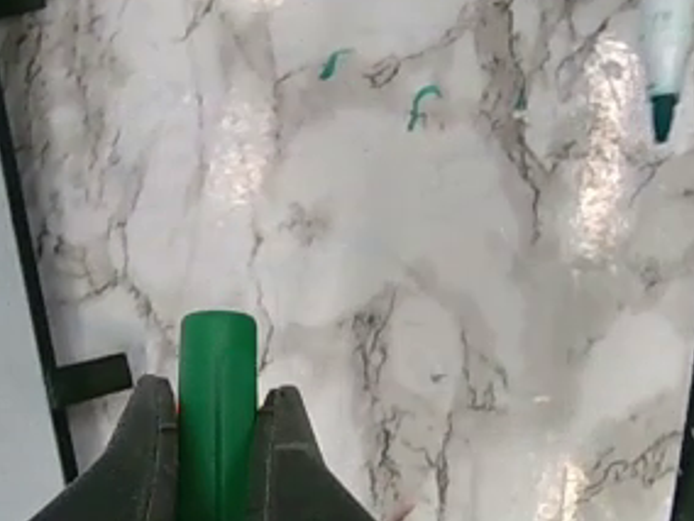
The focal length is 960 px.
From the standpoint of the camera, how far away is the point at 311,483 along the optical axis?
0.10 meters

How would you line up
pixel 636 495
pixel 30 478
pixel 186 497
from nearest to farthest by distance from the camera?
pixel 186 497, pixel 30 478, pixel 636 495

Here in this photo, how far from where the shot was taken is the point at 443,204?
344 millimetres

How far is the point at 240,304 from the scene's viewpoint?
33.9 cm

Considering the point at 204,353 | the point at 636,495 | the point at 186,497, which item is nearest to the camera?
the point at 186,497

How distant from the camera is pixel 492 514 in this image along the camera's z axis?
33.3 centimetres

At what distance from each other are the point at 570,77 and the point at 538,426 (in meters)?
0.12

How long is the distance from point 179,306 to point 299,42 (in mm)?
105

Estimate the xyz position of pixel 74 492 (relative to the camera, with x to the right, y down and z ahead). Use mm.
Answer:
(-28, 24, 97)

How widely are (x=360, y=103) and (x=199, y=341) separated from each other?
0.23 m

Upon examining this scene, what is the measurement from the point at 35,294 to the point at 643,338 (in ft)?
0.69

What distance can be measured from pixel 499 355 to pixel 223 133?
0.13 m

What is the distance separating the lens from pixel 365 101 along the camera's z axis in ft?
1.14

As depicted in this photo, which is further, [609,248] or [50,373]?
[609,248]

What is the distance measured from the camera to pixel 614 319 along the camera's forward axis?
1.119ft

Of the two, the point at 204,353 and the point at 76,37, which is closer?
the point at 204,353

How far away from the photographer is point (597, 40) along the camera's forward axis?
352 millimetres

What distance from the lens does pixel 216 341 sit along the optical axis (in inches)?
5.04

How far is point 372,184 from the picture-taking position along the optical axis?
34.5 cm

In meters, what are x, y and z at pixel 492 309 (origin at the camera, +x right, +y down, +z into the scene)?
(0.050, 0.017, 0.341)

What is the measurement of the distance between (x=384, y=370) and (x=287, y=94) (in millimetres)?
105

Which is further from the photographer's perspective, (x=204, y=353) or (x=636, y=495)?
(x=636, y=495)

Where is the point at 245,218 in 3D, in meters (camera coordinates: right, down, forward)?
(-0.037, -0.015, 0.343)
